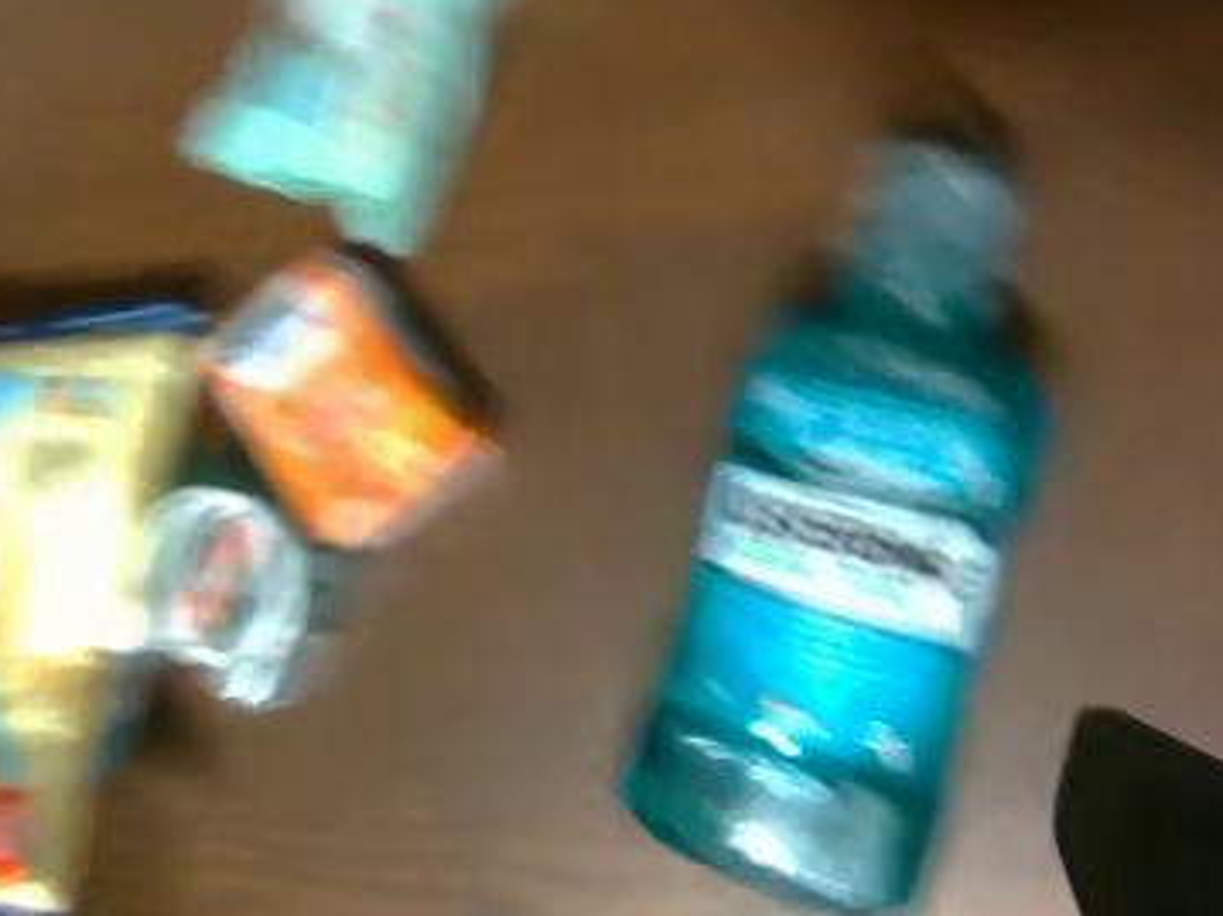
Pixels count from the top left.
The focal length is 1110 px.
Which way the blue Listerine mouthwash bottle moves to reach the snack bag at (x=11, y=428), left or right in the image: left.
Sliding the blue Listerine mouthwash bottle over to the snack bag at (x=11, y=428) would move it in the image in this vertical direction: up.
